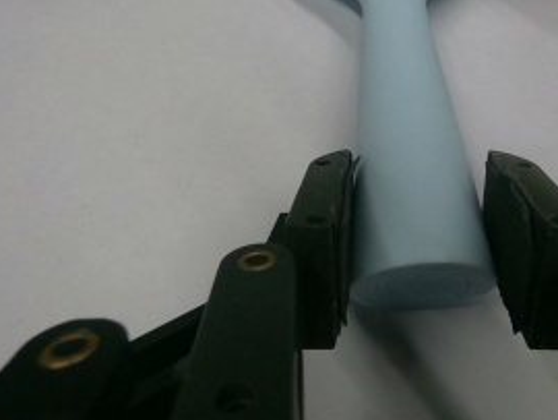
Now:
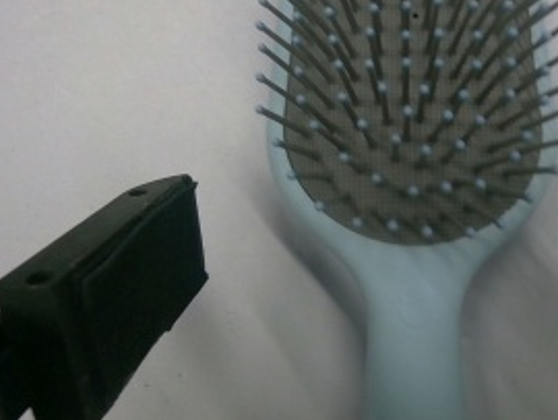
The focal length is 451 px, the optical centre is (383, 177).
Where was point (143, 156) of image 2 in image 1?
hidden
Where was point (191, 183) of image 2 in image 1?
on the gripper
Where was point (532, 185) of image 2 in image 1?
moved
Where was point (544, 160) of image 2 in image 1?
moved
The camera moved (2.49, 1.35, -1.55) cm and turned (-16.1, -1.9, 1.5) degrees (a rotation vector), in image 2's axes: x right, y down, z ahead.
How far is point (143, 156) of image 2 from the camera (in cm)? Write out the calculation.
In image 1: hidden, so can't triangulate
Estimated depth ≈ 12.4 cm
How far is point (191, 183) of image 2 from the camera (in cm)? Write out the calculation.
In image 1: it moves with the camera, so can't triangulate
Estimated depth ≈ 8.0 cm
